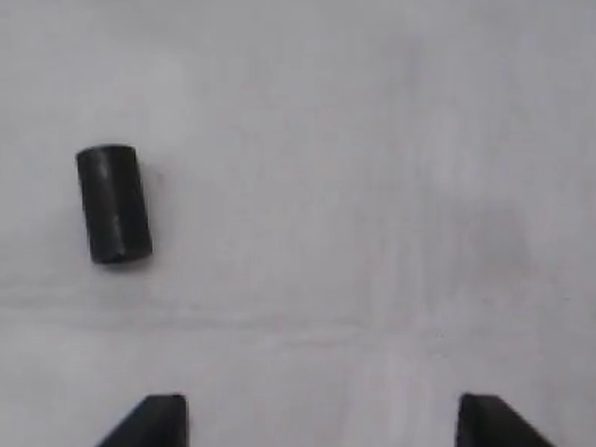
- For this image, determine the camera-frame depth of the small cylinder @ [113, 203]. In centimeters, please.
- 22.7 cm.
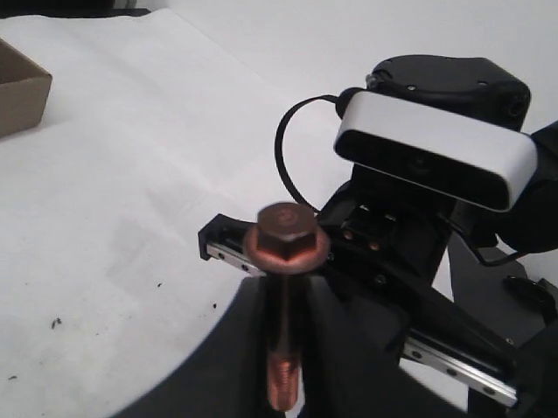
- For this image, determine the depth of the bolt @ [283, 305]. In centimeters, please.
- 10.2 cm.
